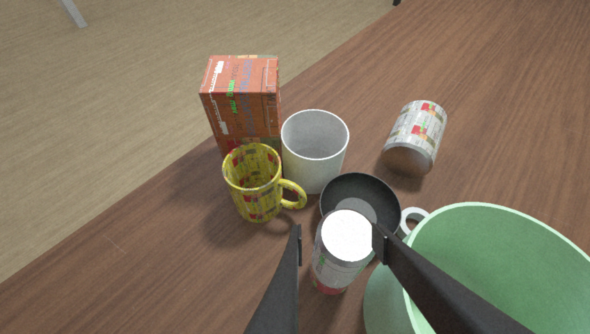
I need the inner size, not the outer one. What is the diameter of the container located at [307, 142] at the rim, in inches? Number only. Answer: 3
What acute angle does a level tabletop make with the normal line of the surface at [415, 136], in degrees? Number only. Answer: 84
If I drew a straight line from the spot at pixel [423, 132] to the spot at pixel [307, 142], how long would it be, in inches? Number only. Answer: 7
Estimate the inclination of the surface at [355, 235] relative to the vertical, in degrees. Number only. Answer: 90
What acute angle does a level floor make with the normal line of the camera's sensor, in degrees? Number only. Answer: 55
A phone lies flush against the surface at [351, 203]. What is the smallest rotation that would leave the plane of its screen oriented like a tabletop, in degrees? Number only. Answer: 0
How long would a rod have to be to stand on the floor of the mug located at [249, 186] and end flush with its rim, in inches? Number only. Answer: 4
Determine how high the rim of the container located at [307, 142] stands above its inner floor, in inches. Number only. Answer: 3
